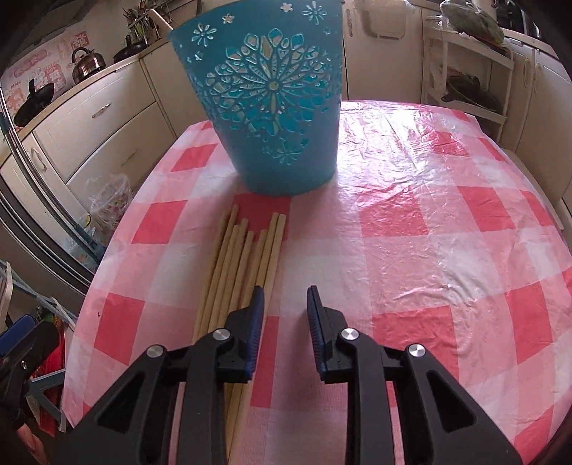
How far from the camera would you say the pink-and-white checked tablecloth at (x=411, y=215) is? Answer in a sentence.
It's roughly 15.6 cm from the lens.
Does the spot at pixel (x=368, y=71) lie beyond 40 cm of the camera?
Yes
Could you estimate how far the blue cut-out plastic basket at (x=272, y=107) is from the camera? Tell me briefly.
Around 12.0 cm.
Could you estimate how far the spot at pixel (x=165, y=136) is from the camera? Answer in a sentence.
The spot at pixel (x=165, y=136) sits about 117.3 cm away.
Q: distance between the spot at pixel (x=165, y=136) and the blue cut-out plastic basket at (x=272, y=107)? Tell me briefly.
Straight line: 144.1 cm.
Compute the norm of the vector from the spot at pixel (x=368, y=71) to the pink-and-white checked tablecloth at (x=411, y=215). Answer in a sentence.
I'd say 98.3 cm.
